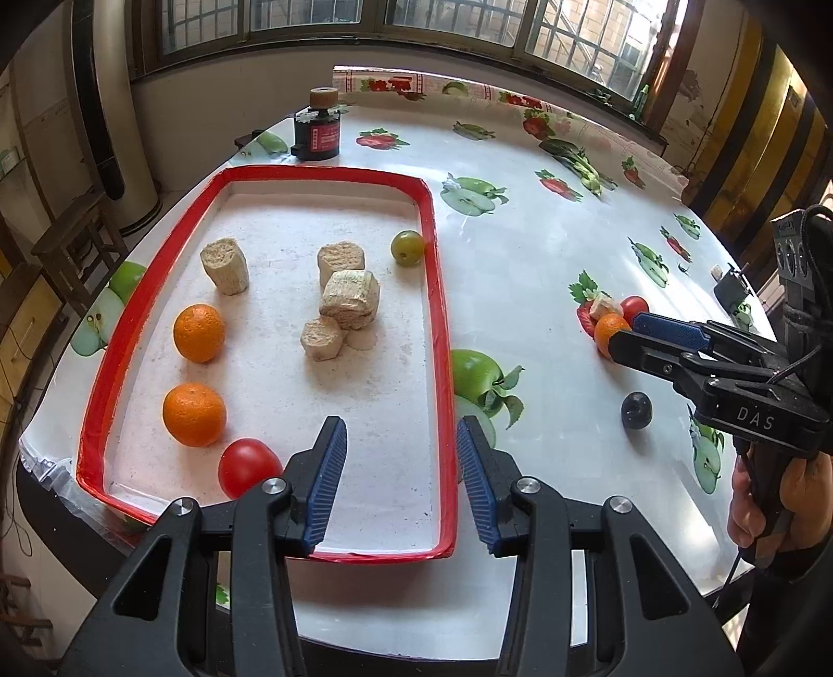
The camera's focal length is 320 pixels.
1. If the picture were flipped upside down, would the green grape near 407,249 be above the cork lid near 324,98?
Yes.
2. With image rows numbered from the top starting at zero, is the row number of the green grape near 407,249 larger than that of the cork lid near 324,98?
Yes.
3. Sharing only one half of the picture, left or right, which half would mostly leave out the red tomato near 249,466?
Right.
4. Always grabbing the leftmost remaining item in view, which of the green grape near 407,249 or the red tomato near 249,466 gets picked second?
The green grape.
